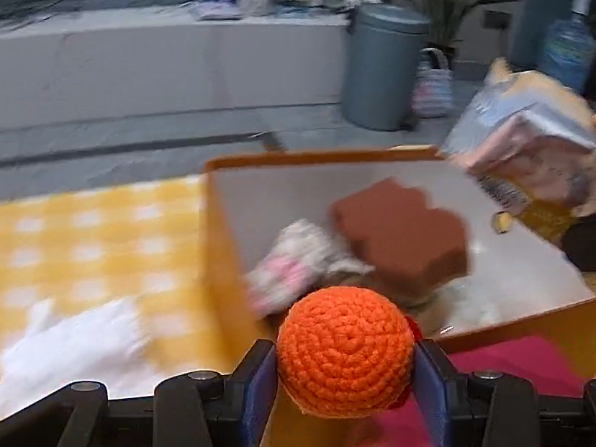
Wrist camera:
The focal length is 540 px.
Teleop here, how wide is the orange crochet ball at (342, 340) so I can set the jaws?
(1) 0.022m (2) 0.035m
(2)

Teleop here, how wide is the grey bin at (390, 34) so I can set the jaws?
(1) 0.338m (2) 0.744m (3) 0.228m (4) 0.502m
(3)

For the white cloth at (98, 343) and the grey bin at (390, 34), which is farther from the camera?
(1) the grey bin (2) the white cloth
(1)

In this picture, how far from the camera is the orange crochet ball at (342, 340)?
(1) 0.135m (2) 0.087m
(1)

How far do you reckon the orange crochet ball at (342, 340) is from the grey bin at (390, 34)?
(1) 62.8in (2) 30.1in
(1)

